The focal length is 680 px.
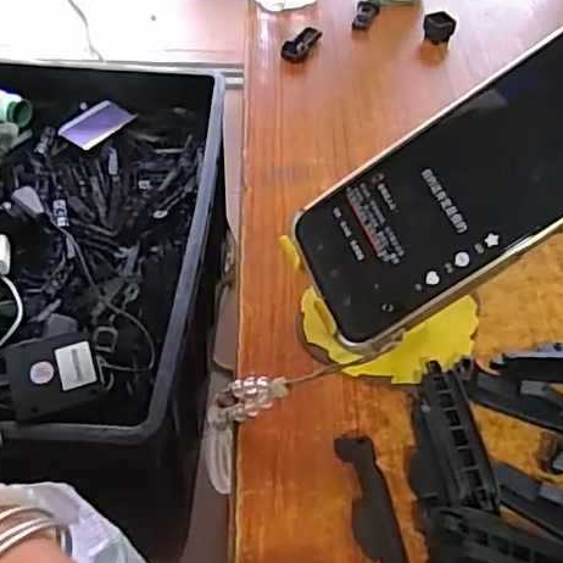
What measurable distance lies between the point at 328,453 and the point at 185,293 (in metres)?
0.453

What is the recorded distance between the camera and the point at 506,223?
27.4 centimetres

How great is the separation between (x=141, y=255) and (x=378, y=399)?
55.1 cm

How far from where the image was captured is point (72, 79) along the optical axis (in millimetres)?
994

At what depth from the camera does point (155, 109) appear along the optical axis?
1.011 m

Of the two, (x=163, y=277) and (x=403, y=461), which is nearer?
(x=403, y=461)

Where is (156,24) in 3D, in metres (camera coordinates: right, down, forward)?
(-0.311, -0.640, 1.680)

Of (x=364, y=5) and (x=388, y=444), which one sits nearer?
(x=388, y=444)

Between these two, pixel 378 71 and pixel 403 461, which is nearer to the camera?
pixel 403 461

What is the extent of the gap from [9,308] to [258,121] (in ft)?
1.457

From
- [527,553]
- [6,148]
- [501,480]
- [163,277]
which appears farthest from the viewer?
[6,148]

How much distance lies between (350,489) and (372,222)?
0.391ft

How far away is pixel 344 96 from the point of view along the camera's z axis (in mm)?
488

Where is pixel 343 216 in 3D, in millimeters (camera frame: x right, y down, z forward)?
(29, -31, 316)

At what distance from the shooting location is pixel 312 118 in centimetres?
46.7

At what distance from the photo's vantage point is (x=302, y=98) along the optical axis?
19.20 inches

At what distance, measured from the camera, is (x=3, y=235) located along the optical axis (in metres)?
0.841

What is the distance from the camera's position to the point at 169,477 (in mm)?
904

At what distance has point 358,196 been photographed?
31.6cm

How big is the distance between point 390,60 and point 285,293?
0.864 feet

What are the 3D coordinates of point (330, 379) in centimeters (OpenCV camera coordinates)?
(2.4, 4.8, 33.5)

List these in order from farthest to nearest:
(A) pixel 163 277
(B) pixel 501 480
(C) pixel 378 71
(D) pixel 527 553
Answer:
(A) pixel 163 277, (C) pixel 378 71, (B) pixel 501 480, (D) pixel 527 553

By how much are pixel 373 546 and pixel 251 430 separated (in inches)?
2.97
